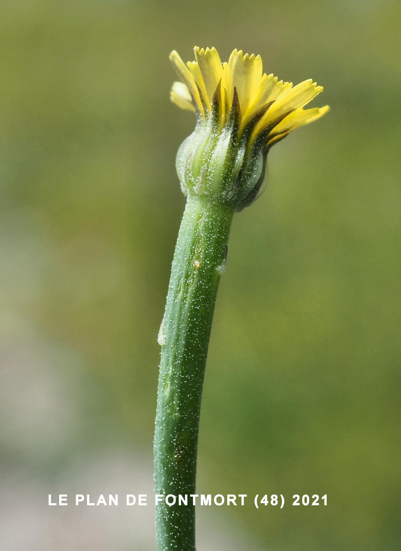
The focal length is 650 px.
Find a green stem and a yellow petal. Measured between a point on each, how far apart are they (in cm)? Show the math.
Green stem: at (187, 364), depth ≈ 4.2 cm
Yellow petal: at (288, 103), depth ≈ 4.3 cm
Difference across the image ≈ 1.8 cm
Depth difference = 4.3 − 4.2 = 0.1 cm
Distance = √(difference across the image² + depth difference²) = √(1.8² + 0.1²) = 1.8 cm
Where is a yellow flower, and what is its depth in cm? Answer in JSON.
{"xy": [235, 122], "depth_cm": 4.3}
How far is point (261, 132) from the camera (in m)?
0.044
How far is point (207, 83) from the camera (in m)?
0.043
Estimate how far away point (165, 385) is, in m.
0.042
